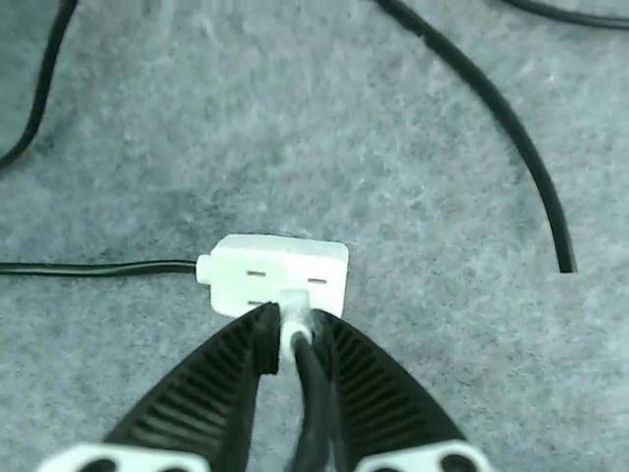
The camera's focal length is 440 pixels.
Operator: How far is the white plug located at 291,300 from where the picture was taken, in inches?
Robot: Roughly 5.5 in.
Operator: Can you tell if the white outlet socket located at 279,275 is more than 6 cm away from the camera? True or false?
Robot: True.
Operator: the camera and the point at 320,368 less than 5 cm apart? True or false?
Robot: False.
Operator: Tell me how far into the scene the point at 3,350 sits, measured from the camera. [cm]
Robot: Roughly 18.4 cm.
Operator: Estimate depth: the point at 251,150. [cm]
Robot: Roughly 14.7 cm.
